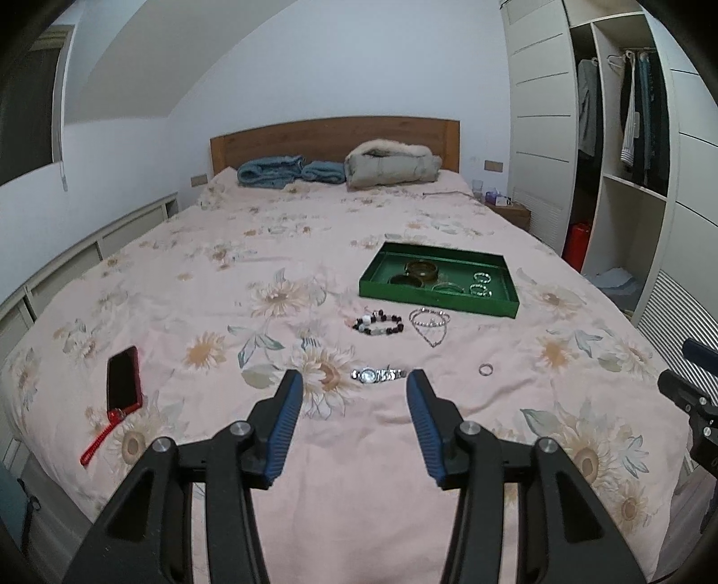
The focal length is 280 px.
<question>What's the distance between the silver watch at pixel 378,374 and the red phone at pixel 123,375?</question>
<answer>42.7 centimeters</answer>
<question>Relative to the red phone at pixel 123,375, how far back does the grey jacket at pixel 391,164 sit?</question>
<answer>105.0 centimeters</answer>
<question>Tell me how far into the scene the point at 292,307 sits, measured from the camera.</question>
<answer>49.1 centimeters</answer>
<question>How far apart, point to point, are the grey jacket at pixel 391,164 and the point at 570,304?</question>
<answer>123.6 centimeters</answer>
